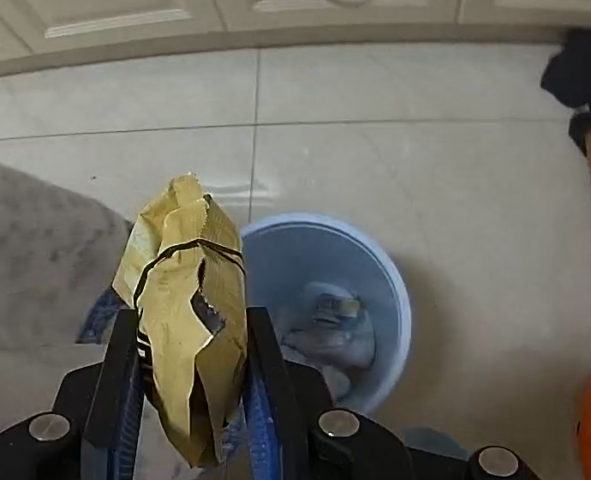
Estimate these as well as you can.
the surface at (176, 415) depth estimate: 3.8 inches
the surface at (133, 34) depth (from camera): 34.4 inches
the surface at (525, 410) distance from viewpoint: 29.3 inches
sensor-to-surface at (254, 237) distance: 23.4 inches
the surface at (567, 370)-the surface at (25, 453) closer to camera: the surface at (25, 453)
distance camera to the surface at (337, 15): 32.6 inches
